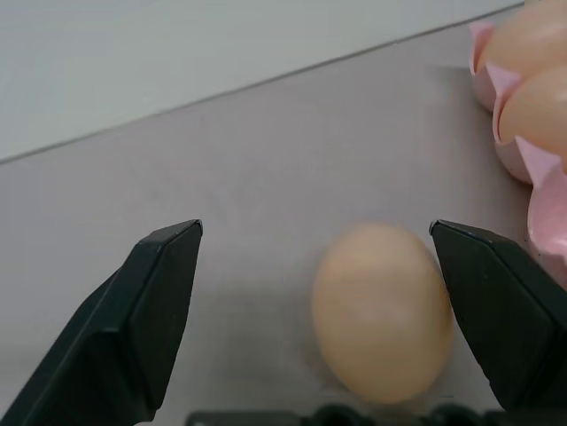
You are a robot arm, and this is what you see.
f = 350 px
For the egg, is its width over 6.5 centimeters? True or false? false
